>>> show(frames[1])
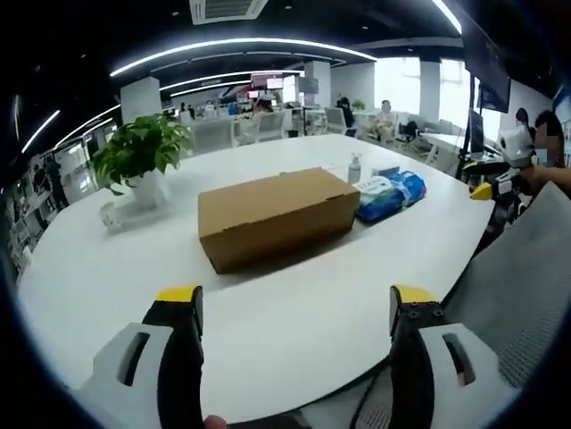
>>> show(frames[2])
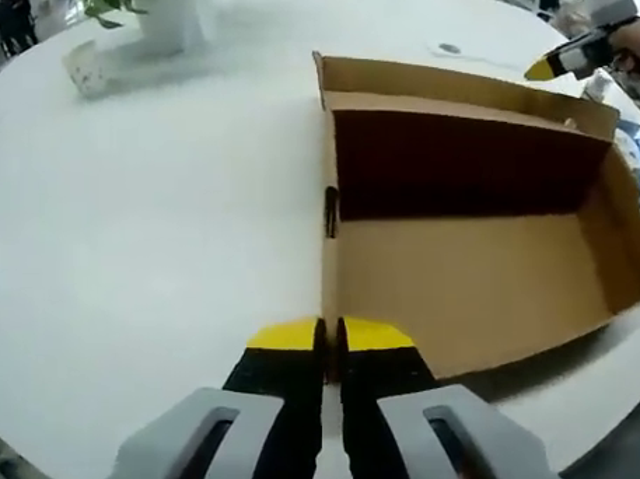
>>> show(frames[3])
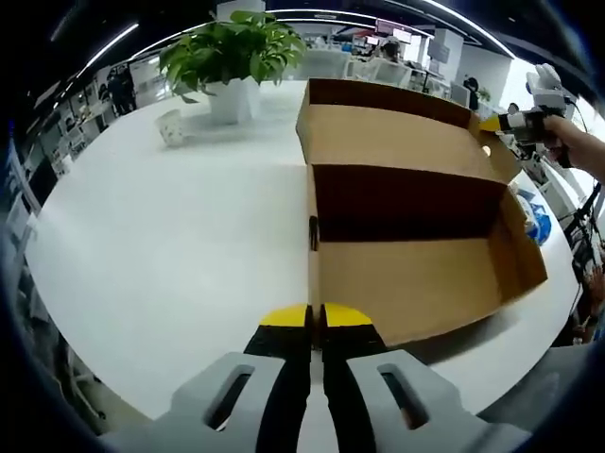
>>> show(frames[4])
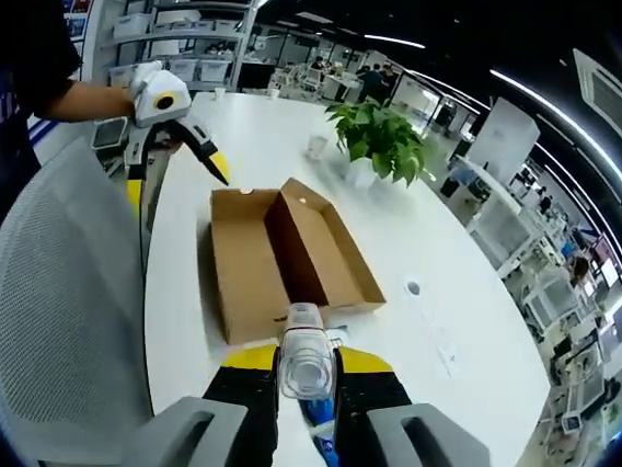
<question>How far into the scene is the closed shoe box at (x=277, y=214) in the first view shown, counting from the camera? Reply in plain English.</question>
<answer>As far as I can tell, the closed shoe box at (x=277, y=214) in the first view shown is 0.29 metres from the camera.</answer>
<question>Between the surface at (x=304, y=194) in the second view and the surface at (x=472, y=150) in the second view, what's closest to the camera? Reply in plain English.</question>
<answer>The surface at (x=304, y=194) in the second view and the surface at (x=472, y=150) in the second view differ in depth, and the closer of them is the surface at (x=472, y=150) in the second view.</answer>
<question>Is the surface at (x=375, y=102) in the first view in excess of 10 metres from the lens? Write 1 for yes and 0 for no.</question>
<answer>0</answer>
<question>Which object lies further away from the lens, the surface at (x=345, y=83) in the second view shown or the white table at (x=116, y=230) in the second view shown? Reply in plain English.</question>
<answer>For the surface at (x=345, y=83) in the second view shown versus the white table at (x=116, y=230) in the second view shown, the deeper object is the surface at (x=345, y=83) in the second view shown.</answer>
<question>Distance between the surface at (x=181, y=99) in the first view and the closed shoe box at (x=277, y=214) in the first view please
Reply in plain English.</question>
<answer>The distance of the surface at (x=181, y=99) in the first view from the closed shoe box at (x=277, y=214) in the first view is about 7.12 metres.</answer>
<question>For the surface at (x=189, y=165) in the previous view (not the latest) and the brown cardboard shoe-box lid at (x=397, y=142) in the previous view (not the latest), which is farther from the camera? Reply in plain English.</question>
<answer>In terms of distance to the camera, between the surface at (x=189, y=165) in the previous view (not the latest) and the brown cardboard shoe-box lid at (x=397, y=142) in the previous view (not the latest) the larger belongs to the surface at (x=189, y=165) in the previous view (not the latest).</answer>
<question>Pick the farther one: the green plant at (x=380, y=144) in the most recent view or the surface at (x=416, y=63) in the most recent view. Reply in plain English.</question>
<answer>Checking the green plant at (x=380, y=144) in the most recent view against the surface at (x=416, y=63) in the most recent view, the farther from the camera turns out to be the surface at (x=416, y=63) in the most recent view.</answer>
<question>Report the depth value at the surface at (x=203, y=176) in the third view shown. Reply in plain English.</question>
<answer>Measured from the camera, the surface at (x=203, y=176) in the third view shown is 0.31 metres away.</answer>
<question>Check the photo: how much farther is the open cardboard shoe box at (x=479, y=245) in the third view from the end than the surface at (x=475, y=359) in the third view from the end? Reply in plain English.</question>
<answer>The front-to-back separation from the surface at (x=475, y=359) in the third view from the end back to the open cardboard shoe box at (x=479, y=245) in the third view from the end is 0.04 metres.</answer>
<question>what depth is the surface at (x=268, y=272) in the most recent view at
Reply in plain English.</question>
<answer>From the lens, the surface at (x=268, y=272) in the most recent view is about 0.45 metres away.</answer>
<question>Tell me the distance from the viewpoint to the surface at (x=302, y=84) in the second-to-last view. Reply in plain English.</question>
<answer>Seen from the camera, the surface at (x=302, y=84) in the second-to-last view lies at a depth of 0.77 metres.</answer>
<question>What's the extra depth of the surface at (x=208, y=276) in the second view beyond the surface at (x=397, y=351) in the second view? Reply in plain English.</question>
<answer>The depth of the surface at (x=208, y=276) in the second view exceeds that of the surface at (x=397, y=351) in the second view by 0.13 metres.</answer>
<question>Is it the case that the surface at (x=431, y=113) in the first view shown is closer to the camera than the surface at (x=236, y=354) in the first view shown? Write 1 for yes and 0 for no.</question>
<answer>0</answer>
